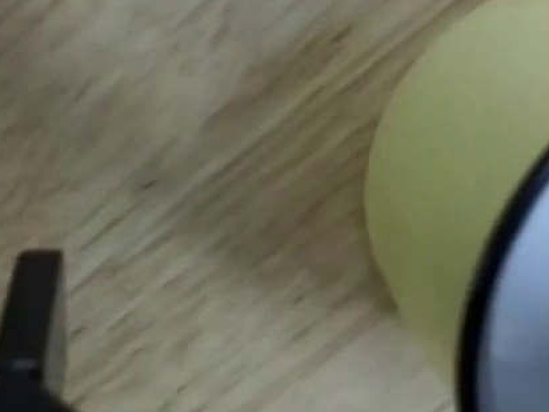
**how far is it the surface at (x=329, y=340) to the surface at (x=137, y=94)
Report lengths in cm. Format: JSON**
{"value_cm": 7.0}

**Checking: how far is the surface at (x=137, y=94) from my camera right now in cm? Format: JSON**
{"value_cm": 20.0}

**Estimate the true distance between the surface at (x=235, y=354) and the surface at (x=224, y=312). Report lengths in cm. Format: JSON**
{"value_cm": 1.0}

**what depth is the surface at (x=224, y=312) at
Report lengths in cm. Format: JSON**
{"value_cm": 21.7}

**Estimate depth: the surface at (x=97, y=231). Report lengths in cm. Format: JSON**
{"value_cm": 20.8}

**What is the depth value of the surface at (x=157, y=206) in cm? Format: JSON**
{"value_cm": 20.8}

